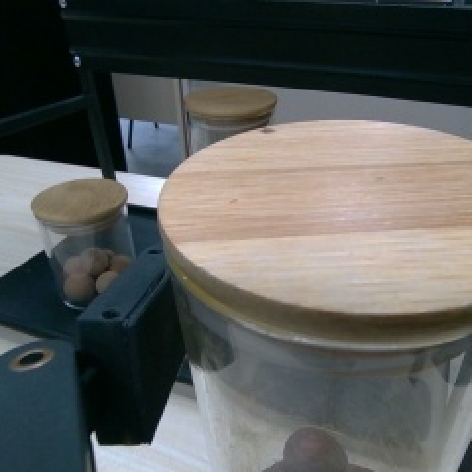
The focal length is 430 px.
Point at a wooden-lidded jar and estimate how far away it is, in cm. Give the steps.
Pixel: (79, 209)
Opposite edges: (48, 253), (128, 227)
Apparent span = √((128 - 48)² + (253 - 227)²) = 84 px
Actual span ≈ 6.1 cm
Depth = focal length · actual span / apparent span = 430 · 6.1 / 84 = 31.2 cm
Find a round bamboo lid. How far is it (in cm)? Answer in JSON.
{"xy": [362, 235], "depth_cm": 6.3}
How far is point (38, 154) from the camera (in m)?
1.528
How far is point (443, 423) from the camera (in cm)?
6.6
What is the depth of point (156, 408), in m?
0.077
